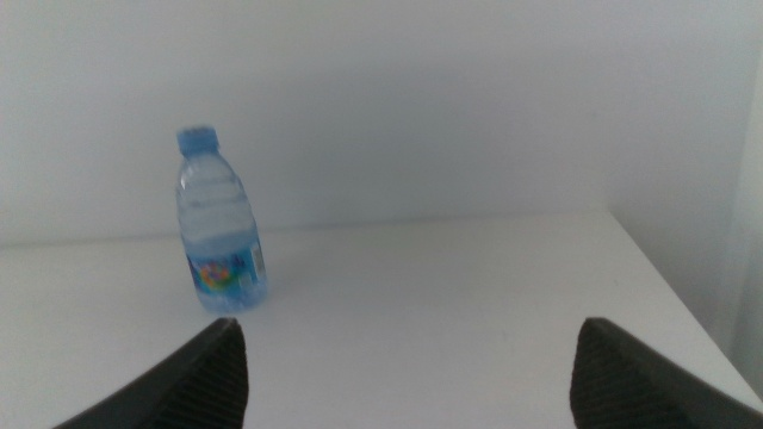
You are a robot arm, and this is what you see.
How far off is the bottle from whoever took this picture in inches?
18.9 in

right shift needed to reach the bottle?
Nope

